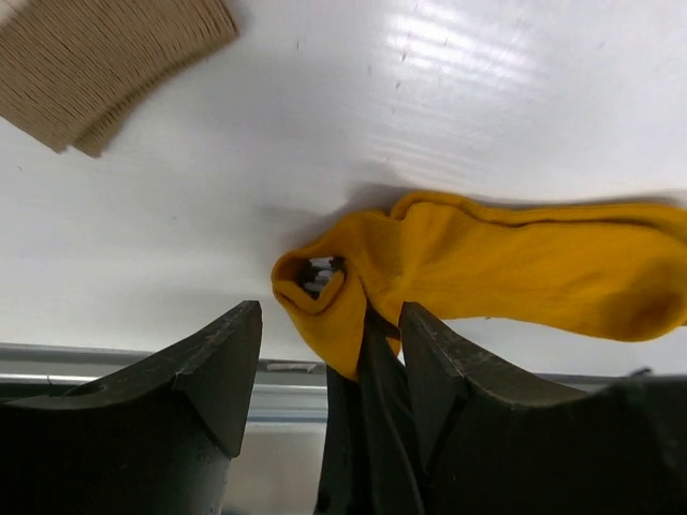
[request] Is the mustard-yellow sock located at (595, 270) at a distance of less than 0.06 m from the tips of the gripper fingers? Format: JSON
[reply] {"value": false}
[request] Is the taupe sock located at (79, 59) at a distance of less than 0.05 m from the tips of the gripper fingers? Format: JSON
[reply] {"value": false}
